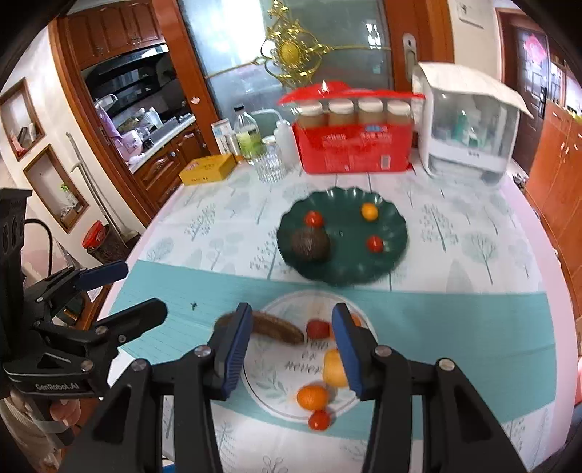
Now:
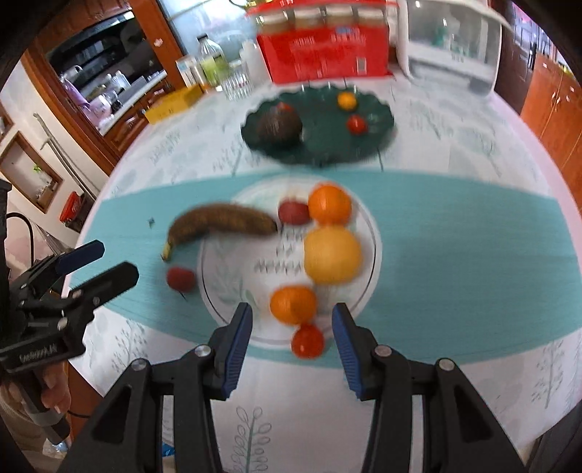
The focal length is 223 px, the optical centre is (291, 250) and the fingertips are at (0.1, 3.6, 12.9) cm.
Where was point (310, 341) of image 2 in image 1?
[321, 420]
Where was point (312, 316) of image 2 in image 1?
[324, 404]
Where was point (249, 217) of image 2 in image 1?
[283, 330]
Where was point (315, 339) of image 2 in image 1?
[325, 419]
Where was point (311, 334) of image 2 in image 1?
[322, 416]
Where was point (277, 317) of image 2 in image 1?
[300, 404]
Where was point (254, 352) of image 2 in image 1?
[279, 421]
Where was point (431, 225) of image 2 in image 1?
[421, 340]
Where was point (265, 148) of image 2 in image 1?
[297, 261]
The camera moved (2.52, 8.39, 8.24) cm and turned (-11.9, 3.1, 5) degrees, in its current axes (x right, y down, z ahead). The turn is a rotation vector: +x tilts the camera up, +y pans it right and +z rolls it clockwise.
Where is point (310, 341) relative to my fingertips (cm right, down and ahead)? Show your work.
In image 1: (321, 420)
Lens distortion: too large to triangulate
Estimated depth ~ 16.8 cm
Right of the camera ~ 1.5 cm
Down from the camera ~ 7.3 cm
Offset = (right, down, depth) - fingertips = (1.5, 7.3, 16.8) - (0.1, 3.6, 12.9) = (1.4, 3.7, 3.9) cm
Between the fingers? no
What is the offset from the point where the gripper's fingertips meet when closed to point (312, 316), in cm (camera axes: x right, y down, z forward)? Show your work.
In image 1: (324, 404)
Lens distortion: too large to triangulate
Estimated depth ~ 17.6 cm
Right of the camera ~ 1.7 cm
Down from the camera ~ 5.4 cm
Offset = (right, down, depth) - fingertips = (1.7, 5.4, 17.6) - (0.1, 3.6, 12.9) = (1.6, 1.8, 4.7) cm
Between the fingers? no
